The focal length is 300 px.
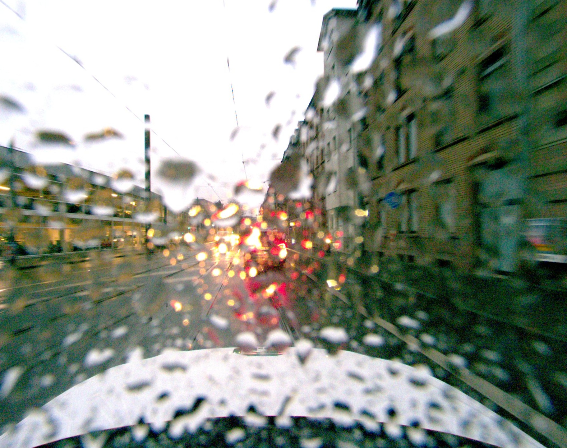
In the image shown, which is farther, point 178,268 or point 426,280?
point 178,268

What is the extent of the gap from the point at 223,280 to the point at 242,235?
74.0 inches

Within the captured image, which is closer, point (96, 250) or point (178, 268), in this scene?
point (178, 268)

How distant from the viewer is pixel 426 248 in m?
13.1

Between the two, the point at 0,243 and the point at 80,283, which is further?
the point at 0,243

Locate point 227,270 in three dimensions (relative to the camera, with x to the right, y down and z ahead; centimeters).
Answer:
(-234, 186, 1183)

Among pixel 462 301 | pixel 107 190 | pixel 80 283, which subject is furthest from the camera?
pixel 107 190

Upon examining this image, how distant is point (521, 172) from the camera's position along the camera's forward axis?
8.61 meters

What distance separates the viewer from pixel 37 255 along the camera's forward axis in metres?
19.3

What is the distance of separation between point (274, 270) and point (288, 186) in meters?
42.6

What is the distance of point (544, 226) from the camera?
307 inches

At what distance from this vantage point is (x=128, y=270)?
1227 centimetres

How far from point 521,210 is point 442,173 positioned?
3.73m

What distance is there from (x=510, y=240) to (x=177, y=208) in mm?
49502

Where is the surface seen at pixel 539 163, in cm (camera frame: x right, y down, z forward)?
(630, -147, 830)

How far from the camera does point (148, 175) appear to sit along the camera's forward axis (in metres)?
26.9

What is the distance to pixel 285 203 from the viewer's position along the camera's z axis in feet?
184

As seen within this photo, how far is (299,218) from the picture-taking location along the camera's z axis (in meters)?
43.3

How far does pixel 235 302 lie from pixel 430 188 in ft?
29.3

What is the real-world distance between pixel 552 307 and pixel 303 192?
34.5 metres

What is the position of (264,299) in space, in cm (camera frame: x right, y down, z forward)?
(-82, 291, 1164)

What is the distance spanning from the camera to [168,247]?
99.4 feet

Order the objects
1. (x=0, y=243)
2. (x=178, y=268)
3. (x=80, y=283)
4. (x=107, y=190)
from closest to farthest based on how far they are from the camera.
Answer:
1. (x=80, y=283)
2. (x=178, y=268)
3. (x=0, y=243)
4. (x=107, y=190)
